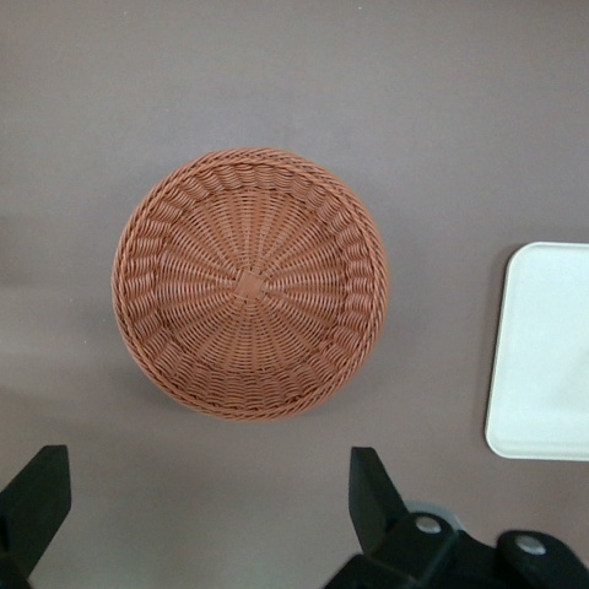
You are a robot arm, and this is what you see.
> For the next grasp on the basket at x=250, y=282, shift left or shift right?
From what I can see, right.
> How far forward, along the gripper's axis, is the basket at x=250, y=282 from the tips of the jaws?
I'd say 38.8 cm.
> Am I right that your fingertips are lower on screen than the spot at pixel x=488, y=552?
No.
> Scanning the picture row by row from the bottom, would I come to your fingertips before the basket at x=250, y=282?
Yes.
